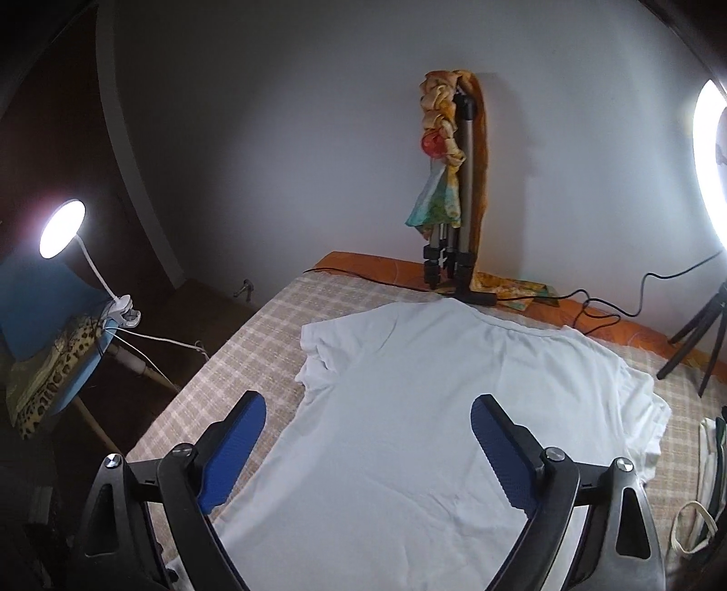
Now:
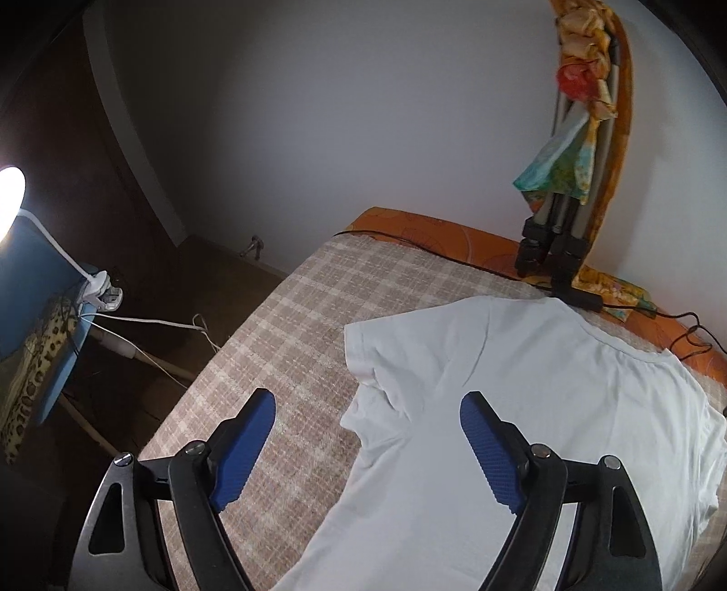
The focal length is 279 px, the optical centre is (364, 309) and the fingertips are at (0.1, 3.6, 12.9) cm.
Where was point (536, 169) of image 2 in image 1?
[416, 210]
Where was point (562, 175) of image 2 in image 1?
[441, 210]
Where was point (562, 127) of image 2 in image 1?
[431, 178]
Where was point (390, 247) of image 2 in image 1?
[339, 278]
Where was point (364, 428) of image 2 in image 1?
[308, 380]
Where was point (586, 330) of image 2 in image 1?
[478, 318]
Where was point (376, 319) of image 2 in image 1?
[323, 321]
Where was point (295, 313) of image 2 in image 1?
[272, 322]
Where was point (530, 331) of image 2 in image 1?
[428, 321]
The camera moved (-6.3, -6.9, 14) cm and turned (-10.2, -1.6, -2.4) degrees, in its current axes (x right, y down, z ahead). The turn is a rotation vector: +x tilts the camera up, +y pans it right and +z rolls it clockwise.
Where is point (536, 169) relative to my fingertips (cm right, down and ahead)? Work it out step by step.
In image 1: (416, 210)
Lens distortion: too large to triangulate
Estimated depth ≈ 18.8 cm
Right of the camera ≈ 15.2 cm
Down from the camera ≈ -12.3 cm
From the fingertips = (right, down, depth) − fingertips = (15.2, -12.3, 18.8) − (0.1, 3.6, 12.9) = (15.1, -15.9, 5.9) cm
Would closing now pinch that exact spot? no
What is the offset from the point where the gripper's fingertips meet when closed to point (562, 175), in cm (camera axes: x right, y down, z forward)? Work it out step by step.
In image 1: (441, 210)
Lens distortion: too large to triangulate
Estimated depth ≈ 18.2 cm
Right of the camera ≈ 17.9 cm
Down from the camera ≈ -12.0 cm
From the fingertips = (right, down, depth) − fingertips = (17.9, -12.0, 18.2) − (0.1, 3.6, 12.9) = (17.8, -15.6, 5.3) cm
Would closing now pinch that exact spot? no
